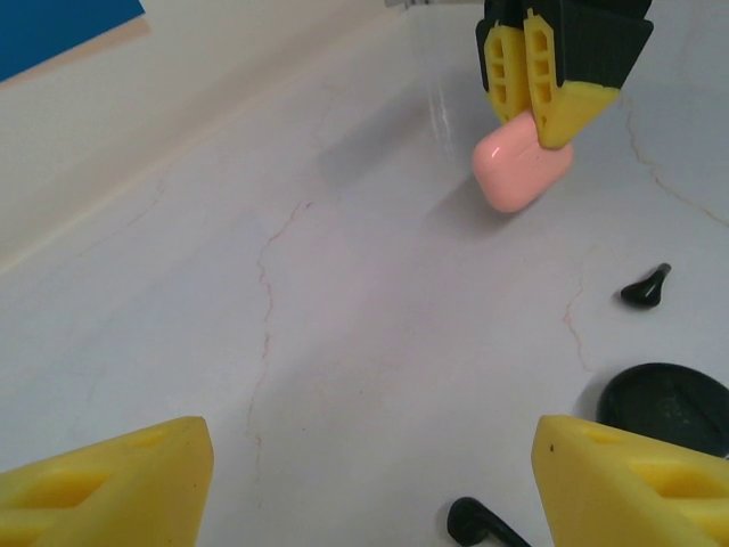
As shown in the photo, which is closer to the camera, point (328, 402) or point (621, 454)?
point (621, 454)

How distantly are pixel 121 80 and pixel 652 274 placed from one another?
0.50m

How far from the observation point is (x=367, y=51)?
0.57m

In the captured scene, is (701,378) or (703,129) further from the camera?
(703,129)

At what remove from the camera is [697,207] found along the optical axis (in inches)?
9.75

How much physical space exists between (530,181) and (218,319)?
0.682 ft

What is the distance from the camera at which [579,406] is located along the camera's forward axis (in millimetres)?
190

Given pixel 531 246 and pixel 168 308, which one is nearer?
pixel 531 246

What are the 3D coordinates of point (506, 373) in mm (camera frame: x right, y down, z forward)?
(66, 47, 210)

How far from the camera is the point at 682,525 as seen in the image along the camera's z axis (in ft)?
0.18

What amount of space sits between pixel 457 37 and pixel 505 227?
0.35m

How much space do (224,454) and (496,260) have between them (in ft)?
0.59

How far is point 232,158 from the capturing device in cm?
45.2

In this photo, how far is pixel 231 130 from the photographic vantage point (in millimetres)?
506

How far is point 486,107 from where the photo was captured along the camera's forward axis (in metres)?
0.39

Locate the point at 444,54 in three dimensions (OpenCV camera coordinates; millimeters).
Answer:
(89, -244, 497)

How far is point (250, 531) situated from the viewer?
0.625 feet

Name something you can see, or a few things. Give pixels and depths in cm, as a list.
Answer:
- disc [663, 405]: 16.3 cm
